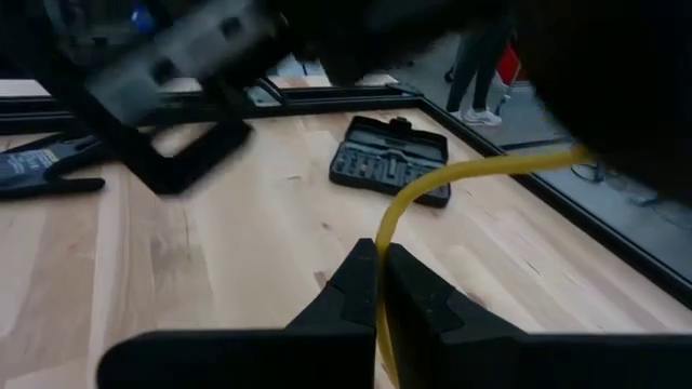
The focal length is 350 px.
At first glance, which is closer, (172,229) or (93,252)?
(93,252)

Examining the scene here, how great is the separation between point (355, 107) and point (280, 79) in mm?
173

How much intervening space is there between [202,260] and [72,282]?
0.10 meters

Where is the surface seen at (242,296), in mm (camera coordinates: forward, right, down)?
(301, -91, 86)

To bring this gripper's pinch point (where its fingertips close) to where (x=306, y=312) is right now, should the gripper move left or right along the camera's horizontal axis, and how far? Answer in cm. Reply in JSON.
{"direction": "left", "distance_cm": 1.8}

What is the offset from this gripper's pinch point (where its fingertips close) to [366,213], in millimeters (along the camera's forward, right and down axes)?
(306, 11, 2)

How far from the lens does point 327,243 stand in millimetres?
367

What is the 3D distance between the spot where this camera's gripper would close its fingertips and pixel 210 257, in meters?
0.26

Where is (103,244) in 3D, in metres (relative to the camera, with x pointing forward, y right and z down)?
(0.322, -0.227, 0.045)

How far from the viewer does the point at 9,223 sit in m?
0.33

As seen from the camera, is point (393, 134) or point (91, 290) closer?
point (91, 290)

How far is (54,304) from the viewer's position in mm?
270

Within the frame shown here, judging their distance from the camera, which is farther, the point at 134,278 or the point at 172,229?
the point at 172,229

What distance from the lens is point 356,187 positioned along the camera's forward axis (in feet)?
1.48

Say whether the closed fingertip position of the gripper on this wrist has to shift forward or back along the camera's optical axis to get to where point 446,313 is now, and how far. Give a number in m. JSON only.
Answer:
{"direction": "back", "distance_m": 0.045}

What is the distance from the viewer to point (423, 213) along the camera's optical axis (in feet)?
1.42

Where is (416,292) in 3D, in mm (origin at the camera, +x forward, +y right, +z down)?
(73, 14, 20)

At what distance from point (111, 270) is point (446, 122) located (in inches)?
21.86

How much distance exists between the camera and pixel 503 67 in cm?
286.4

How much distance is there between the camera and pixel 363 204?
16.85 inches

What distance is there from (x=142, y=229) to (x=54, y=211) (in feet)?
0.29

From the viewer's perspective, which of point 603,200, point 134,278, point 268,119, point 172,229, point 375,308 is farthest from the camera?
point 603,200

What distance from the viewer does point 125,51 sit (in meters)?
0.08

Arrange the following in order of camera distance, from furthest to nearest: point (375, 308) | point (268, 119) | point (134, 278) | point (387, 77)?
1. point (387, 77)
2. point (268, 119)
3. point (134, 278)
4. point (375, 308)

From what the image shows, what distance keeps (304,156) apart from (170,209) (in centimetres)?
19.2

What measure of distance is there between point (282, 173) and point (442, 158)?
0.796 ft

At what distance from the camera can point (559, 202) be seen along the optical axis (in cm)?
47.8
